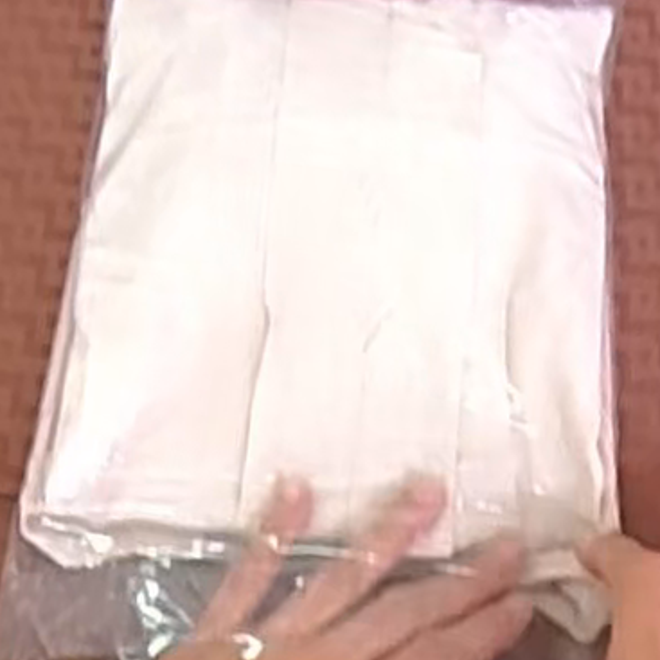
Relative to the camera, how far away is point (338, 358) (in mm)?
490

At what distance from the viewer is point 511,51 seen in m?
0.55

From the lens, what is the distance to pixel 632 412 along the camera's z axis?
50.9 centimetres

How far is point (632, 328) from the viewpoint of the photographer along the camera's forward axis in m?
0.53

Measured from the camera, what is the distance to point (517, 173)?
1.703 feet

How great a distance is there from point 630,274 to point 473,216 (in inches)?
2.93

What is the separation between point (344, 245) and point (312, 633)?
0.505 feet

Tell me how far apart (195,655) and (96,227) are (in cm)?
17.8

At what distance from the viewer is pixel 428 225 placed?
1.676ft

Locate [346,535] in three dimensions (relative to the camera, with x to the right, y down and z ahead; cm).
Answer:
(0.6, 7.2, 46.5)

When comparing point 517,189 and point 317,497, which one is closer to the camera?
point 317,497

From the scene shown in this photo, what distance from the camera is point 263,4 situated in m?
0.56

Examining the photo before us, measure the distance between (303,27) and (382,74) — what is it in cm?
4.1

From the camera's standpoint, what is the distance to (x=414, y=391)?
48.7 centimetres

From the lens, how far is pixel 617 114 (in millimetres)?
578

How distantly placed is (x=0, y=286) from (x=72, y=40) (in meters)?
0.12

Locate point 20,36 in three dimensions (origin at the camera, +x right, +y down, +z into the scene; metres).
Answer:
(-0.134, -0.126, 0.590)

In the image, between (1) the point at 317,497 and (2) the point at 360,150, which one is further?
(2) the point at 360,150

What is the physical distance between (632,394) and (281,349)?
0.14 m

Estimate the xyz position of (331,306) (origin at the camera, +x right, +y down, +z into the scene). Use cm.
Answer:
(0.1, -0.8, 49.9)
